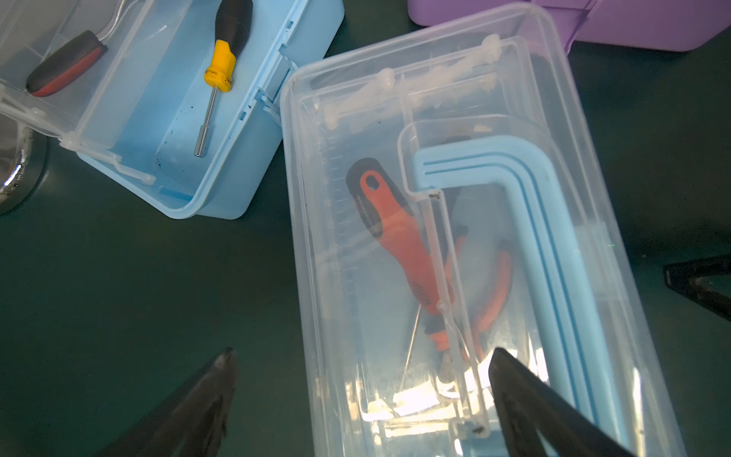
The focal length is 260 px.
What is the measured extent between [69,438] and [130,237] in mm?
209

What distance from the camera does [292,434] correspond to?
0.23 meters

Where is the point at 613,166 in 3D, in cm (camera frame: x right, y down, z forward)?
(21.0, -4.4, 21.3)

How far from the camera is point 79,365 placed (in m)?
0.28

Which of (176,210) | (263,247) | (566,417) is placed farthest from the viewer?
(263,247)

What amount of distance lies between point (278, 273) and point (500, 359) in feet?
0.70

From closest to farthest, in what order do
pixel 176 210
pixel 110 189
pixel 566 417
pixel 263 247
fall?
pixel 566 417, pixel 176 210, pixel 263 247, pixel 110 189

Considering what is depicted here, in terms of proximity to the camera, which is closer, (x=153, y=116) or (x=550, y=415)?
(x=550, y=415)

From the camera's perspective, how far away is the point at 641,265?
0.20 m

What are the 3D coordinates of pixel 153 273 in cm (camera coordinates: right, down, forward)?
(-23.3, 5.3, 28.4)

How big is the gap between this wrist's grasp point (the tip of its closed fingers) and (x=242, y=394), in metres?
0.22

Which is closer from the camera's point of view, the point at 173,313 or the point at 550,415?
the point at 550,415

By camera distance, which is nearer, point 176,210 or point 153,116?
point 176,210

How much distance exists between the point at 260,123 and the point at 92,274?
275 mm

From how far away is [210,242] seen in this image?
0.902ft

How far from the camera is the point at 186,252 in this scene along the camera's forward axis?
0.915 ft

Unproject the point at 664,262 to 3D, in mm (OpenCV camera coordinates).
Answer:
(234, 29, 198)

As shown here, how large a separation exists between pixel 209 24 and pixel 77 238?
28.7 centimetres

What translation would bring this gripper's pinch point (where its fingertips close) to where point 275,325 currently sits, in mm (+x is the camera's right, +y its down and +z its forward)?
(-85, 43, 155)

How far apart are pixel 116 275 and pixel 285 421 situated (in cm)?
24.7

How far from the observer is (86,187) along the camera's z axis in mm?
316

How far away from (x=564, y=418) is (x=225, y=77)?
352 millimetres

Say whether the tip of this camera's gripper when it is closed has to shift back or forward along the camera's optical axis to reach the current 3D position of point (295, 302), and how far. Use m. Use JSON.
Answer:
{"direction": "forward", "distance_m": 0.154}

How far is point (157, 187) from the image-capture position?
9.24 inches

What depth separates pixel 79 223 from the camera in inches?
12.25

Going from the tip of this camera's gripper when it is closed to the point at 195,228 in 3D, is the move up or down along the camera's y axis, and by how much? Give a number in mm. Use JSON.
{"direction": "up", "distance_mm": 44}

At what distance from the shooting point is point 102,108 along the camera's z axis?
22.1 centimetres
